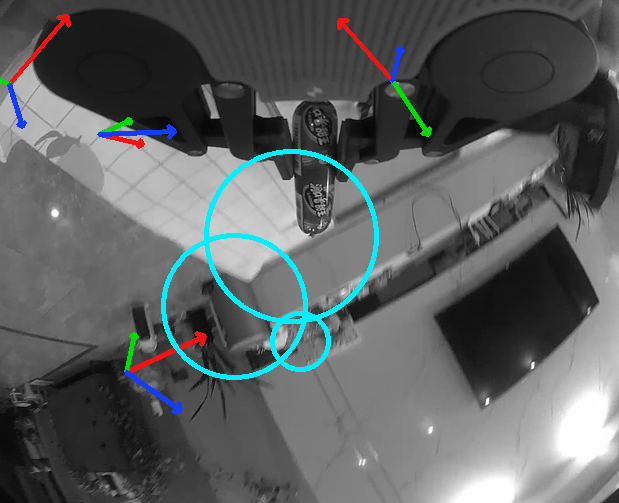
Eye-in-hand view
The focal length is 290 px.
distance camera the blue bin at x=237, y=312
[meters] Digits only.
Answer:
1.39
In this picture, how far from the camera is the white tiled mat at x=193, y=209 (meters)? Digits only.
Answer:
0.40
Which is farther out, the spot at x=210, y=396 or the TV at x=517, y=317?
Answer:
spot at x=210, y=396
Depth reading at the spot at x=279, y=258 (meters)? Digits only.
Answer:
1.63
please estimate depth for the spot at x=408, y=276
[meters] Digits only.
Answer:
1.75
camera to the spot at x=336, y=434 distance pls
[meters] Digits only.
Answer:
1.47
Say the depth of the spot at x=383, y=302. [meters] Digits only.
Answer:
1.72
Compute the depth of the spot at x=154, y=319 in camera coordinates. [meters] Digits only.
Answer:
1.55
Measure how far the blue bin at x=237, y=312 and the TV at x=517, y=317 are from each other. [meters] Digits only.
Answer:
1.62
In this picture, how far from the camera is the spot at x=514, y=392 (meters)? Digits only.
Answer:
1.29
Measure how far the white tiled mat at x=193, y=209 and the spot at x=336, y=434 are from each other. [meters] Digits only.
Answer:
1.65
